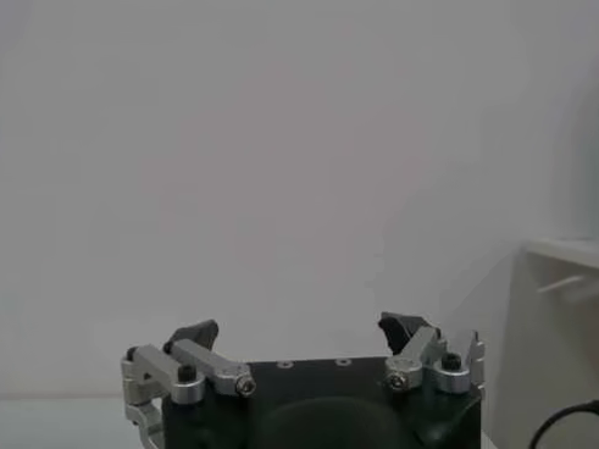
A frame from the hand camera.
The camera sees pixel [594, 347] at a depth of 0.545 meters.
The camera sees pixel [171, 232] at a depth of 0.533 meters.
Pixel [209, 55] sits 0.511 meters from the camera.
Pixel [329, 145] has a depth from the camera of 0.536 meters.
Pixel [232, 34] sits 0.511 meters from the camera.
